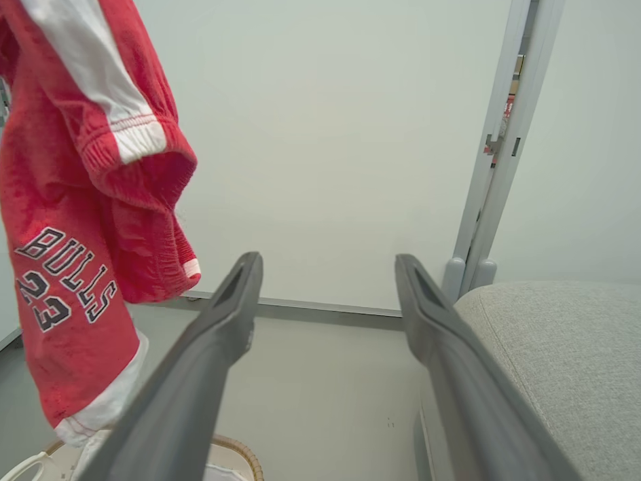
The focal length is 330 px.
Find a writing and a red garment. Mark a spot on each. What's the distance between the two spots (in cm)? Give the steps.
Writing: at (63, 277), depth ≈ 19.1 cm
Red garment: at (79, 215), depth ≈ 19.5 cm
Gap in the image plane ≈ 3.7 cm
Depth gap = 19.5 − 19.1 = 0.4 cm
Straight-line distance = √(gap in the image plane² + depth gap²) = √(3.7² + 0.4²) = 3.7 cm
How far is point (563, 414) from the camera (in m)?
0.28
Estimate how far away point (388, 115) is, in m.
0.63
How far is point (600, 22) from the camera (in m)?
0.53
